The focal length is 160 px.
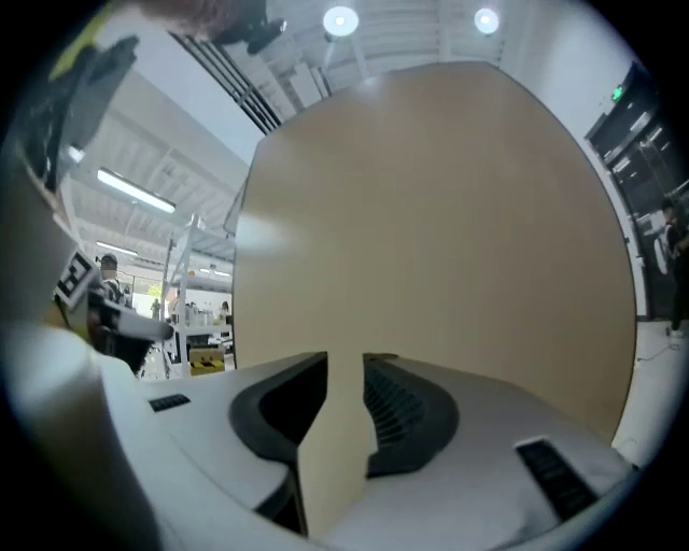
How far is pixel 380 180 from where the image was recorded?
0.25 meters

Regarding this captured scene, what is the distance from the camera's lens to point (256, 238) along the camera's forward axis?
379 millimetres

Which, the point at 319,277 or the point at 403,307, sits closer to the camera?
the point at 403,307

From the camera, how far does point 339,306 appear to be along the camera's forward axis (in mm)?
249

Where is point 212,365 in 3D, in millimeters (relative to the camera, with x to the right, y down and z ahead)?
(-1108, 777, 1034)

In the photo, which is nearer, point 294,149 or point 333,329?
point 333,329

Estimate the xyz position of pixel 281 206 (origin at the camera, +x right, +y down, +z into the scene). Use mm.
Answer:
(-148, -157, 352)

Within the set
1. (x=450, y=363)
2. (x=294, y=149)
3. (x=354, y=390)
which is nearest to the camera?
(x=450, y=363)

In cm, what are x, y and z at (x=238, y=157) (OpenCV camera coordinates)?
(-103.6, -112.7, 122.5)

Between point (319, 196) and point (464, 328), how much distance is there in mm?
326

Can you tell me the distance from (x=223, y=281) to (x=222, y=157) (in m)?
1.23

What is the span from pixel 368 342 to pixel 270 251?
27.6cm

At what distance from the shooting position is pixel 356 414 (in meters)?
0.21

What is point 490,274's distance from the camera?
163 millimetres

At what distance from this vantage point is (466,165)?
18.7 centimetres

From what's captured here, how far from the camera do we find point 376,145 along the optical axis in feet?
0.86

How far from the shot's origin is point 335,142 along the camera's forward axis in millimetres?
310

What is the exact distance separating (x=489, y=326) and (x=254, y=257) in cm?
46.3

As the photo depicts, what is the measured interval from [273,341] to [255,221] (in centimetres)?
31.0

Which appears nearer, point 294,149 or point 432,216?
point 432,216

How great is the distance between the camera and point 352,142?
0.29m

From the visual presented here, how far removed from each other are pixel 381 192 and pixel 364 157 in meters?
0.09

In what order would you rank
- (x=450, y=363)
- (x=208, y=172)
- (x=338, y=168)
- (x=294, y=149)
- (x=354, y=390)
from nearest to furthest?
(x=450, y=363) → (x=354, y=390) → (x=338, y=168) → (x=294, y=149) → (x=208, y=172)
